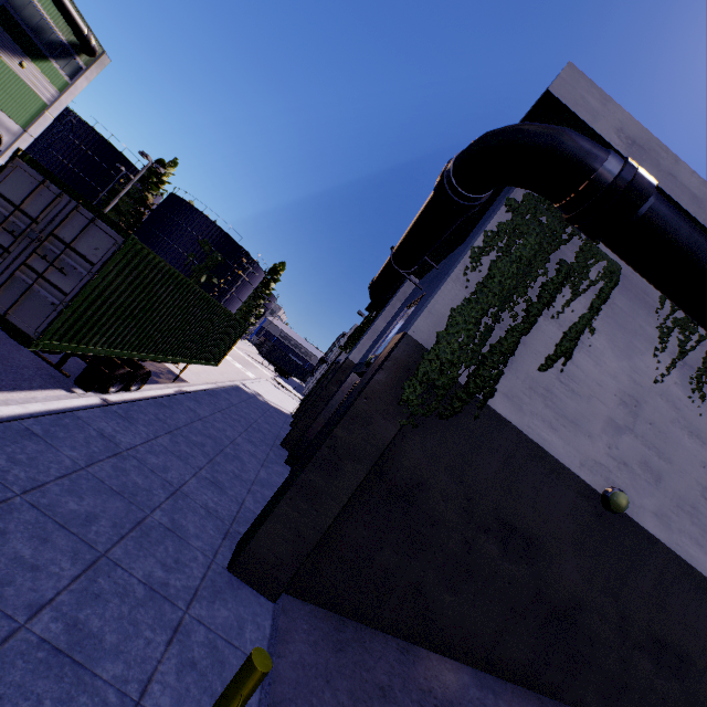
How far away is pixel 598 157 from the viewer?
18.6 ft

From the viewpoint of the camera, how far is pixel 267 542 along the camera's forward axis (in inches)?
229

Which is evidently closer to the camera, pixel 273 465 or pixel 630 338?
pixel 630 338

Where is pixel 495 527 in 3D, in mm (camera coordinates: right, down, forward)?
(2733, 3349, 6805)

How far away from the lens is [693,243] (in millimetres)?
5773

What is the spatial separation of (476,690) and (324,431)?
5075 mm

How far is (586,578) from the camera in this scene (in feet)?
22.9

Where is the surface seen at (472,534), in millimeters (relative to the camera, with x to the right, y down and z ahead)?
(2265, 3445, 6742)

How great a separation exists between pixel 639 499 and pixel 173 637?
848cm

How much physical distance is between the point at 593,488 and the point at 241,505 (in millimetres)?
7489

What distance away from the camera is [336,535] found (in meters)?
6.44

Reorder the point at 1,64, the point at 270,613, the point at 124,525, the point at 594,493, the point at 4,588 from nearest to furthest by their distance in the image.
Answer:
the point at 4,588 → the point at 124,525 → the point at 270,613 → the point at 594,493 → the point at 1,64

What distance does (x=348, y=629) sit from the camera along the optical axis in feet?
20.1

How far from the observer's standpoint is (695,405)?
747 centimetres

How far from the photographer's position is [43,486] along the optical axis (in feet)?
15.4

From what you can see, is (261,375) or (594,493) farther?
(261,375)

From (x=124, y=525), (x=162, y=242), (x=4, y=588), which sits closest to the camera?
(x=4, y=588)

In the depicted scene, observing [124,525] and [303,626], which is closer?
[124,525]

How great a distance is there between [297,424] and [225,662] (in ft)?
38.0

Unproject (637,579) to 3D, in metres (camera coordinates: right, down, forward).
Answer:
(5.71, 4.53, 7.09)

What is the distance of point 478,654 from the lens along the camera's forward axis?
261 inches

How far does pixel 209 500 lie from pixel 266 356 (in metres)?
50.1

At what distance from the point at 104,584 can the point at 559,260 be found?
900 cm
